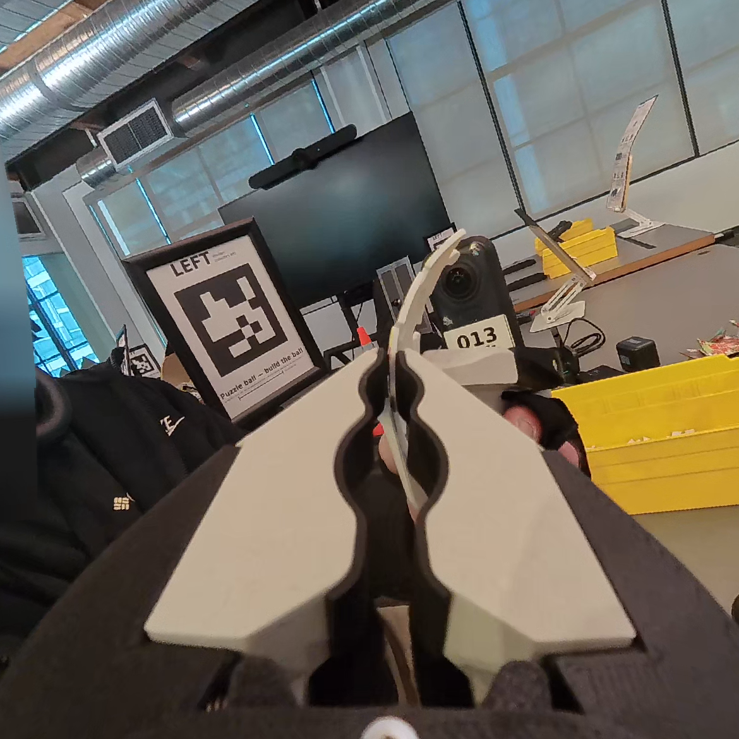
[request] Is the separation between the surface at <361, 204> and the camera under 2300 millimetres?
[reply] no
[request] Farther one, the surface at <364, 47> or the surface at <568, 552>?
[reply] The surface at <364, 47> is further away.
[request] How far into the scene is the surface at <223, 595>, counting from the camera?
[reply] The surface at <223, 595> sits about 67 millimetres away.
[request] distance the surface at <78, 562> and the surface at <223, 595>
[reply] Around 358 millimetres, point to point.
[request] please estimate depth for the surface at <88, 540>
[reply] Estimated at 369 millimetres.
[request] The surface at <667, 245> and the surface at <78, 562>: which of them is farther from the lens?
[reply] The surface at <667, 245> is deeper.
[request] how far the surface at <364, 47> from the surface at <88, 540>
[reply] approx 5096 millimetres
